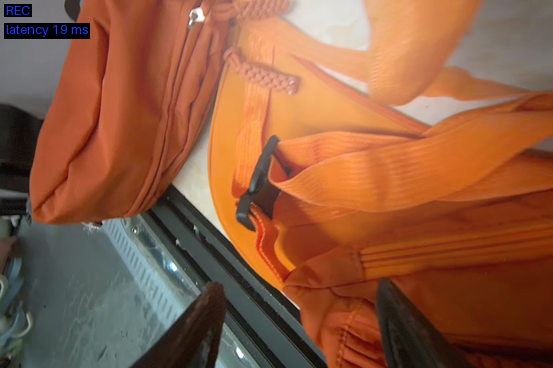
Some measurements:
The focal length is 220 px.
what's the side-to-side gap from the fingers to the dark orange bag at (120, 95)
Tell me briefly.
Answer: Roughly 0.156 metres to the left.
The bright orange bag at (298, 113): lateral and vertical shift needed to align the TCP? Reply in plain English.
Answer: 0.003 metres to the left and 0.038 metres up, then it's aligned.
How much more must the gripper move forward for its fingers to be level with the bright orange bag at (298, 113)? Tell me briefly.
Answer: About 0.141 metres, forward only.
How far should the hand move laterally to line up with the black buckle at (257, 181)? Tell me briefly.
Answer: Estimate: 0.033 metres to the left.
